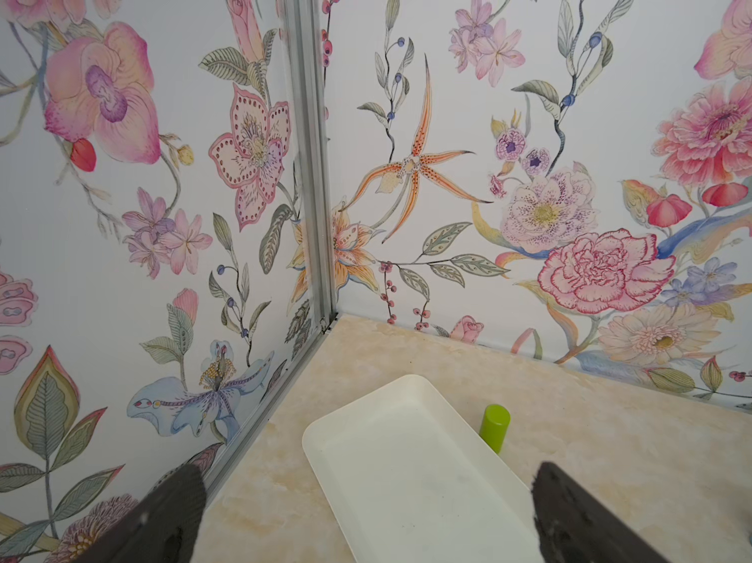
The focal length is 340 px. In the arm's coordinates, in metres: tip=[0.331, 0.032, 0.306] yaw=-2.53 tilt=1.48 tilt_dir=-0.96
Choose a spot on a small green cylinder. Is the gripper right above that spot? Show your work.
Small green cylinder: pixel (493, 427)
Going straight down, the gripper lands: below the image
Error right in the image ~ 0.152 m
Error up in the image ~ 0.207 m
Image right, in the arm's axes = (cos(yaw), sin(yaw)) = (cos(-2.53), sin(-2.53)) = (-0.819, -0.574)
Image up, in the arm's axes = (-sin(yaw), cos(yaw)) = (0.574, -0.819)
Move = error right * image right + error up * image up = 0.152 * (-0.819, -0.574) + 0.207 * (0.574, -0.819) = (-0.006, -0.257) m
Goal = tip + move = (0.331, 0.032) + (-0.006, -0.257) = (0.325, -0.225) m
Distance to move = sqrt((-0.006)**2 + (-0.257)**2) = 0.257 m
Lined up (within 0.02 m)? 0.257 >= 0.02, so no
